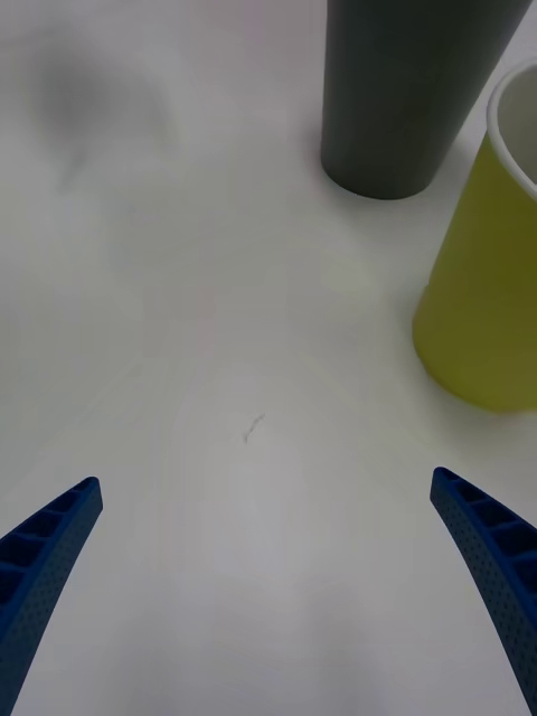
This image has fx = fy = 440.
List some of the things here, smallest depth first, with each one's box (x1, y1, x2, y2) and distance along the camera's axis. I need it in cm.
- yellow paper cup: [413, 59, 537, 412], 33.6 cm
- dark gray cup: [321, 0, 531, 199], 40.9 cm

